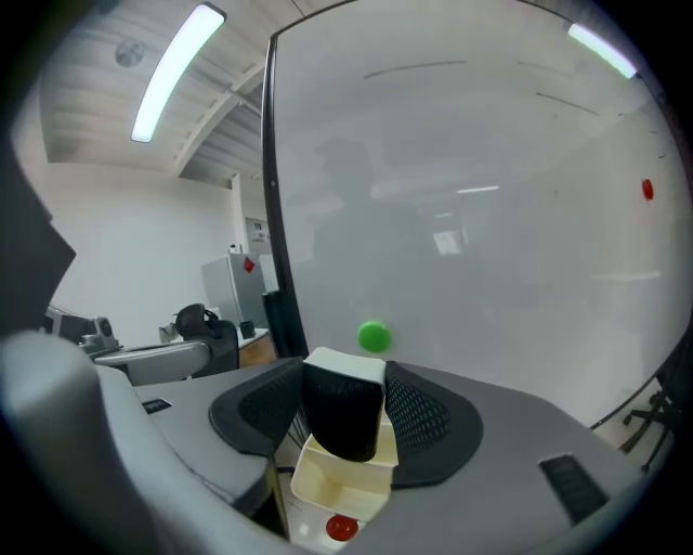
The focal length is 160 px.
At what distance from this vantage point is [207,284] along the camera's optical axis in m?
1.909

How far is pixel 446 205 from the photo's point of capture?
0.111 meters

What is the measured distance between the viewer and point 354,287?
0.475 ft

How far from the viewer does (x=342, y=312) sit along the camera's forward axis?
5.96 inches

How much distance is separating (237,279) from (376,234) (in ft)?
7.233

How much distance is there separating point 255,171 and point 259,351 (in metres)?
3.131

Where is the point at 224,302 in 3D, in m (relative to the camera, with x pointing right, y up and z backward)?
(-1.583, -0.317, -1.866)

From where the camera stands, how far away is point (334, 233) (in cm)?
14.5

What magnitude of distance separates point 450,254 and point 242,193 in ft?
11.095

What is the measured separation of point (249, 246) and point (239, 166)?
4.820 feet

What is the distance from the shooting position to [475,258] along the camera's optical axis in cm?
10.8

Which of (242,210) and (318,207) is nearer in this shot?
(318,207)

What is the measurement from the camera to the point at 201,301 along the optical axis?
1.912m

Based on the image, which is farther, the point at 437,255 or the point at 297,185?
the point at 297,185

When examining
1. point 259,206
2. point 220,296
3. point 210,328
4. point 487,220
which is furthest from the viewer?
point 259,206

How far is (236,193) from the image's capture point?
96.49 inches

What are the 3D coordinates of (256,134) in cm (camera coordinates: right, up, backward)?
(-127.5, 205.9, -172.8)
